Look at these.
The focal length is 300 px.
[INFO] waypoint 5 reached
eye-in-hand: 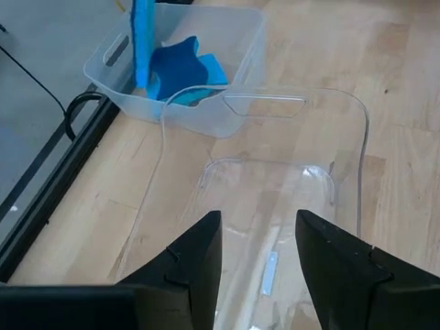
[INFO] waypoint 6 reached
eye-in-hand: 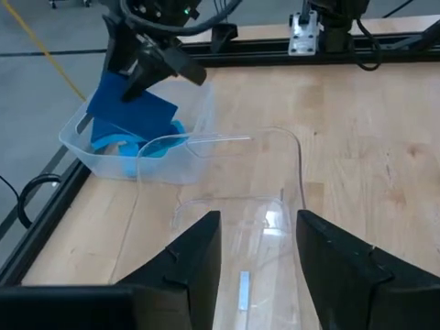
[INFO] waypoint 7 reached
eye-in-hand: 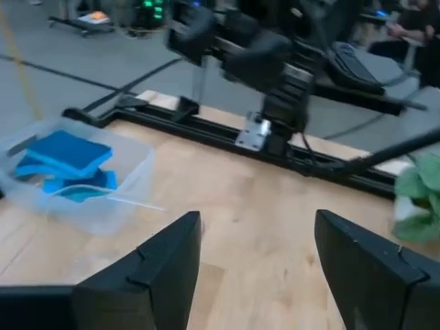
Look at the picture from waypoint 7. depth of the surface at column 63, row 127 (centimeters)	49.1
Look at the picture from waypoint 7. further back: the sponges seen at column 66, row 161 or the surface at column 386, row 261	sponges seen at column 66, row 161
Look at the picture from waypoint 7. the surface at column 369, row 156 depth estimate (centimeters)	56.7
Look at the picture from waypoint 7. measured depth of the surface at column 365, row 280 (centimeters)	7.2
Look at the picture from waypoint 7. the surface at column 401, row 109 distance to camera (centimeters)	90.6
